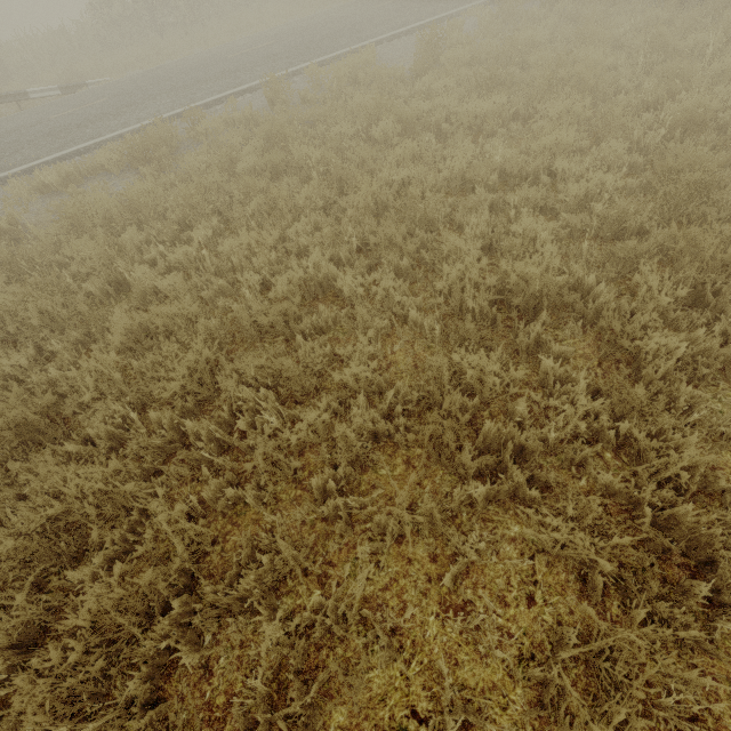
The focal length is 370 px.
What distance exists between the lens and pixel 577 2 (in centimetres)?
965

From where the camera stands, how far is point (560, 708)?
6.79 ft

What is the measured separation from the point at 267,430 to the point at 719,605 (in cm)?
318

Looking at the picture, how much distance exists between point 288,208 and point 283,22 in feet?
52.3

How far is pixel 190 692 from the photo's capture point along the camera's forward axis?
2.21 meters

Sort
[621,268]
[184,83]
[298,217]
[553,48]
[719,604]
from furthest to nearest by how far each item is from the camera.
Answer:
[184,83] → [553,48] → [298,217] → [621,268] → [719,604]

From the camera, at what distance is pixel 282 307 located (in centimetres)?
416

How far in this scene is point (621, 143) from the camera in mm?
5051

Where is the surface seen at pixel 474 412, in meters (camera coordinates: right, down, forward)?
(0.97, 0.42, 3.26)

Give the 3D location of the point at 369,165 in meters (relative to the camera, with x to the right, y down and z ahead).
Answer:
(0.06, -3.19, 5.82)

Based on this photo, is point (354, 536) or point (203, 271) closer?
point (354, 536)

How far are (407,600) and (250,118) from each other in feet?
31.1

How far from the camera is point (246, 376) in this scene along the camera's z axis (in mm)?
3639

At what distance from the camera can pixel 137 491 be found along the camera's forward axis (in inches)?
119

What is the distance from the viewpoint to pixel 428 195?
506 centimetres

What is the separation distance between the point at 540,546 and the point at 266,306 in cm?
346

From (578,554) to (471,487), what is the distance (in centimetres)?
76

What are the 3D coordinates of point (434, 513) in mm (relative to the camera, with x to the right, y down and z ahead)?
(472, 1010, 2496)

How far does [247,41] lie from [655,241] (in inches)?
650

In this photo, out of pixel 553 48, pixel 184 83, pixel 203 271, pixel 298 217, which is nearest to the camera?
pixel 203 271

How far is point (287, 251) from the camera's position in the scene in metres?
5.39

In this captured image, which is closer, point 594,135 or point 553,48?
point 594,135

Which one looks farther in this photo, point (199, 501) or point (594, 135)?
point (594, 135)
